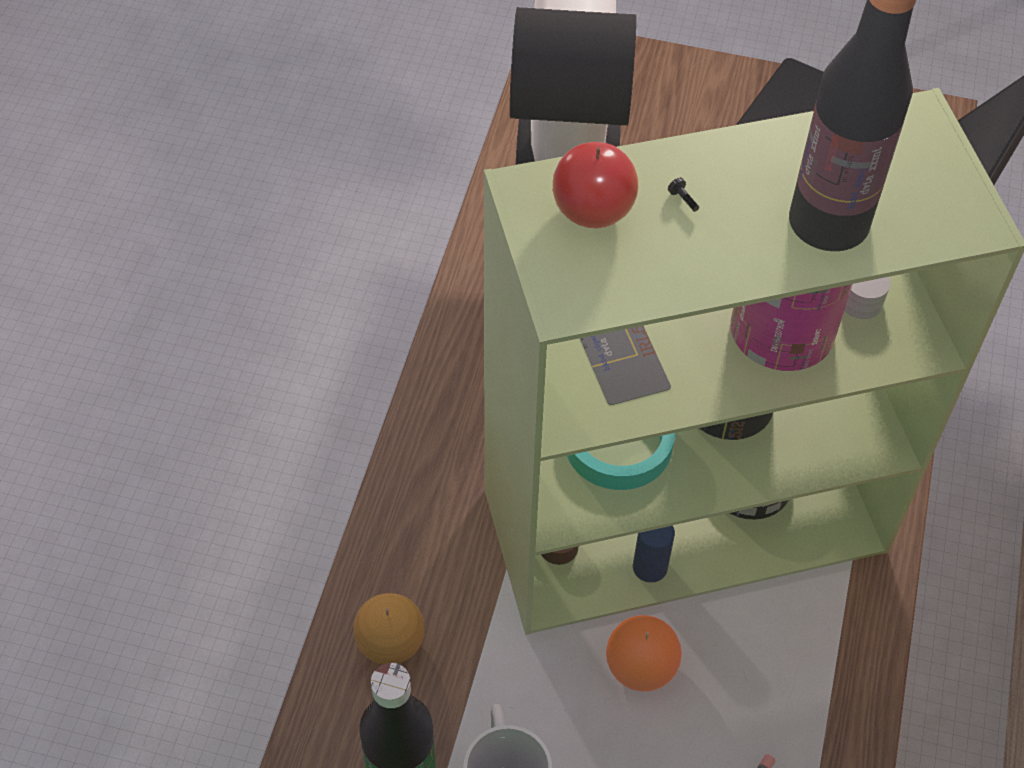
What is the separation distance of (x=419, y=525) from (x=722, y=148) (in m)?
0.54

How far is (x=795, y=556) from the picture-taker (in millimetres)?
1525

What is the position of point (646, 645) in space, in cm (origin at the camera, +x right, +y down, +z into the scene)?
(12.0, 23.4, 140.7)

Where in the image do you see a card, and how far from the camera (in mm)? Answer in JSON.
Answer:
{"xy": [625, 364], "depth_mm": 1269}

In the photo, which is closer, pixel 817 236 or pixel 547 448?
pixel 817 236

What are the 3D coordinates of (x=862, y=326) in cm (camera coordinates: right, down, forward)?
(28.8, -4.7, 129.4)

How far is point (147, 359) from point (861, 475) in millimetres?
1365

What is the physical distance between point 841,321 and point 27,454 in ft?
4.75

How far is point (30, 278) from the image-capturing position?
8.277 feet

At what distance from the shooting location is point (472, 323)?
1.69 meters

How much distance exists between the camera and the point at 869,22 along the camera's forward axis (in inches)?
38.75

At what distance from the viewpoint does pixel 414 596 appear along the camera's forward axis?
1.50 m

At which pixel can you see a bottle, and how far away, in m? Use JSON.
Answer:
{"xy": [396, 723], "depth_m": 1.237}

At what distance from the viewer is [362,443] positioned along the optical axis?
2.36m

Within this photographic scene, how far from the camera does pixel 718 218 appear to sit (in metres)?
1.15

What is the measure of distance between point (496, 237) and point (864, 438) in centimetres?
43.5

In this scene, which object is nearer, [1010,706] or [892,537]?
[892,537]

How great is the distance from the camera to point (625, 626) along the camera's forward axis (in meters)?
1.43

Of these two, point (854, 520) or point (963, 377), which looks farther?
point (854, 520)
